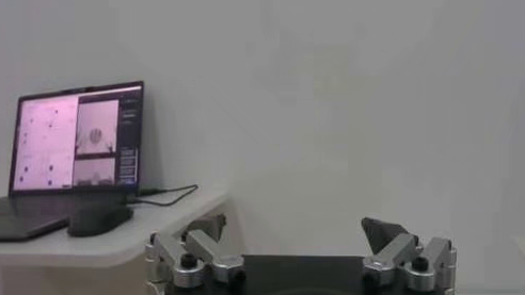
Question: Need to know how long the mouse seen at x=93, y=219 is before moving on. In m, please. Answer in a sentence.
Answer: Tip to tip, the mouse seen at x=93, y=219 measures about 0.089 meters.

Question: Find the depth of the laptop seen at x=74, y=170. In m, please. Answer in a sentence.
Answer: In camera coordinates, the laptop seen at x=74, y=170 has a depth of 0.788 meters.

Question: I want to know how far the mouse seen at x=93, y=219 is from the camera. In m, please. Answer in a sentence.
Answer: The z-distance from the camera to the mouse seen at x=93, y=219 is 0.504 meters.

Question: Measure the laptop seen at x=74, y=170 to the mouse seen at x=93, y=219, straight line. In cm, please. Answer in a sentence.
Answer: The laptop seen at x=74, y=170 and the mouse seen at x=93, y=219 sit about 34.8 centimeters from each other.

